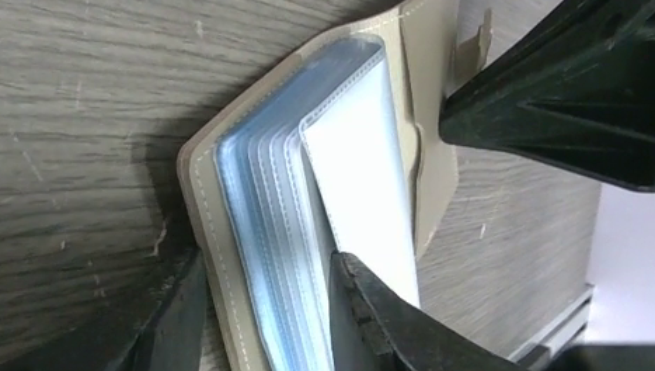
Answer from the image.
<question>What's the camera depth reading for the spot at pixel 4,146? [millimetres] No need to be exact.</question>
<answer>The depth is 104 millimetres.</answer>
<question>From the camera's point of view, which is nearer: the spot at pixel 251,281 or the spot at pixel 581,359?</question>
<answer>the spot at pixel 581,359</answer>
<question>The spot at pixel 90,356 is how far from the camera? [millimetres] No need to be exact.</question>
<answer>Maybe 80 millimetres.</answer>
